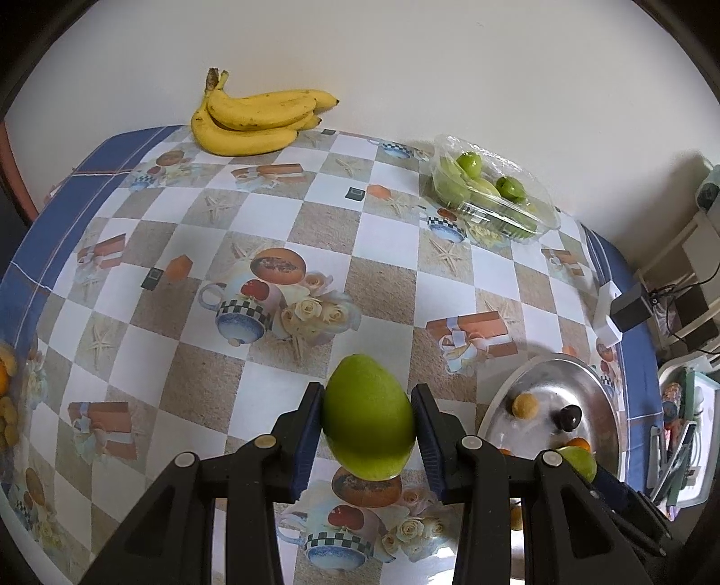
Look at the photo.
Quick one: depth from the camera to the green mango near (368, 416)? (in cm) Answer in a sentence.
From the viewpoint of this photo, the green mango near (368, 416) is 9.8 centimetres away.
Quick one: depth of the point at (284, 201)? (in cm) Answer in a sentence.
From the viewpoint of this photo, the point at (284, 201) is 28.4 centimetres away.
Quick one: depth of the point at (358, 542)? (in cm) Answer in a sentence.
From the viewpoint of this photo, the point at (358, 542) is 15.8 centimetres away.
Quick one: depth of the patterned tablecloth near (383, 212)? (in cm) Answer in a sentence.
From the viewpoint of this photo, the patterned tablecloth near (383, 212) is 30.3 centimetres away.
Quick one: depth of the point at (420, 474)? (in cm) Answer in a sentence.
From the viewpoint of this photo, the point at (420, 474) is 19.2 centimetres away.
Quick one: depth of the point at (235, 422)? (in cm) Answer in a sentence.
From the viewpoint of this photo, the point at (235, 422) is 18.4 centimetres away.
